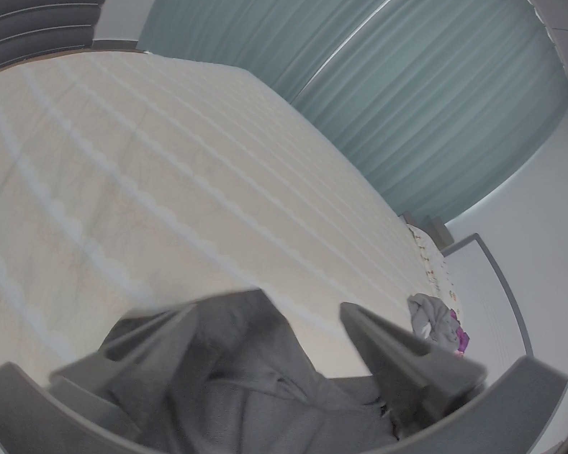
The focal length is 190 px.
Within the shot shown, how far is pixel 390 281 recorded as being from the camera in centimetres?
49.0

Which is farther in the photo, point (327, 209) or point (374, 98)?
point (374, 98)

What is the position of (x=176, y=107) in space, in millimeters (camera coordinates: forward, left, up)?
(281, 203, 230)

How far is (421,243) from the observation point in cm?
111.0

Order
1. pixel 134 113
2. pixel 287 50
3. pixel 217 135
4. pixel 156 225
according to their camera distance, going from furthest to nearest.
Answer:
pixel 287 50, pixel 217 135, pixel 134 113, pixel 156 225

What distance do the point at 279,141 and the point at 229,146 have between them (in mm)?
214

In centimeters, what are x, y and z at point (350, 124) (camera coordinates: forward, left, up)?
(118.2, -48.0, 72.1)

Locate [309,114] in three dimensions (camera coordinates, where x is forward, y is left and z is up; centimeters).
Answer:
(119.8, -19.5, 80.2)

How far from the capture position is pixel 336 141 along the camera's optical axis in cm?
128.0

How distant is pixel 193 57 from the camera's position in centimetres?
103.8

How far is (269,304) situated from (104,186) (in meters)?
0.22

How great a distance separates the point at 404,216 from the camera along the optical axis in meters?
1.53

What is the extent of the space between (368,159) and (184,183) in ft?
4.64

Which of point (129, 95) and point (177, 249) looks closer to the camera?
point (177, 249)

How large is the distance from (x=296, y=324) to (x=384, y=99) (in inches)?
56.20

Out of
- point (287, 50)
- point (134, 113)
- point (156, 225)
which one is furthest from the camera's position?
point (287, 50)

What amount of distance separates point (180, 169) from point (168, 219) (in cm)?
8.2

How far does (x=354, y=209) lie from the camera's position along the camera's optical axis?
0.59m

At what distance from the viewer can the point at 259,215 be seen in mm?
276

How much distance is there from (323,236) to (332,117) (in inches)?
45.88

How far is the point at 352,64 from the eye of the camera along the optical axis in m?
0.92

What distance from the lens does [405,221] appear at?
1496mm

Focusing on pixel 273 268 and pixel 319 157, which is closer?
pixel 273 268
